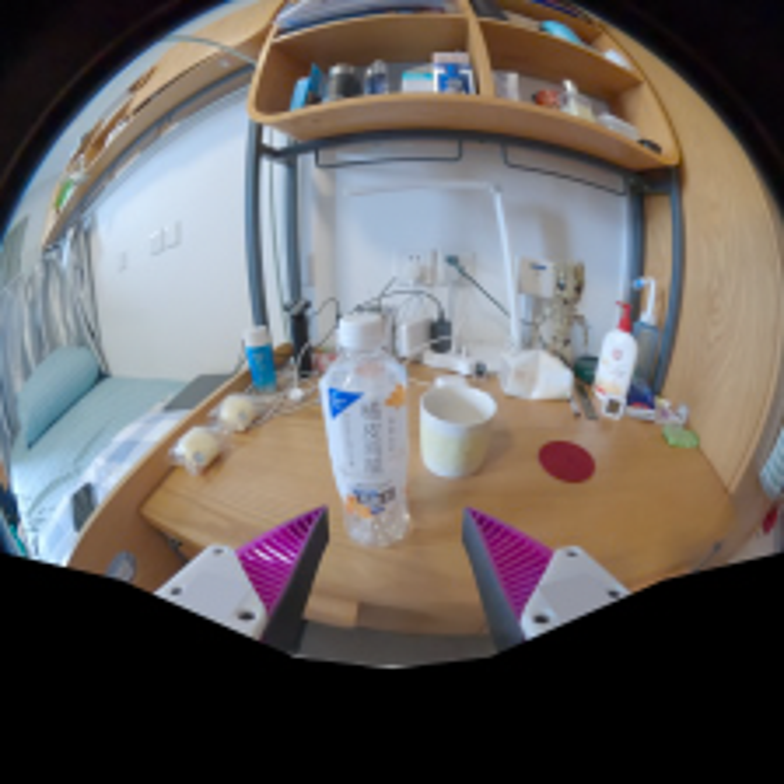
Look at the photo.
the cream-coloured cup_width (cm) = 7.1
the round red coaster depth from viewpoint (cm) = 35.5
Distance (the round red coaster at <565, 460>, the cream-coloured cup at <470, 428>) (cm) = 16.7
